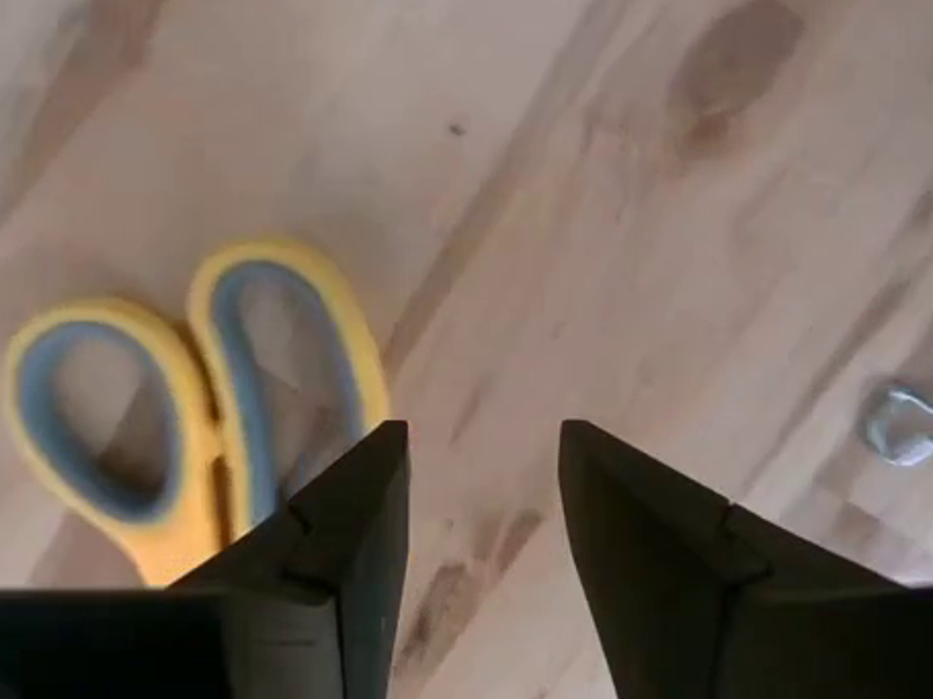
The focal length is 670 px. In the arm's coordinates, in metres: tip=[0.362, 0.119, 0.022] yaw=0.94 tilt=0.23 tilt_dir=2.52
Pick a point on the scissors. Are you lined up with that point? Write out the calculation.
Scissors: at (204, 402)
Going straight down, the gripper lands at: (479, 404)
Gap right in the image ≈ -0.056 m
Gap up in the image ≈ 0.002 m
Image right, in the arm's axes = (cos(yaw), sin(yaw)) = (cos(0.94), sin(0.94)) = (0.590, 0.808)
Image up, in the arm's axes = (-sin(yaw), cos(yaw)) = (-0.808, 0.590)
Move = gap right × image right + gap up × image up = -0.056 × (0.590, 0.808) + 0.002 × (-0.808, 0.590) = (-0.035, -0.044) m
Target = tip + move = (0.362, 0.119) + (-0.035, -0.044) = (0.327, 0.075) m
Distance to move = √((-0.035)² + (-0.044)²) = 0.056 m
Lined up (within 0.02 m)? 0.056 ≥ 0.02, so no
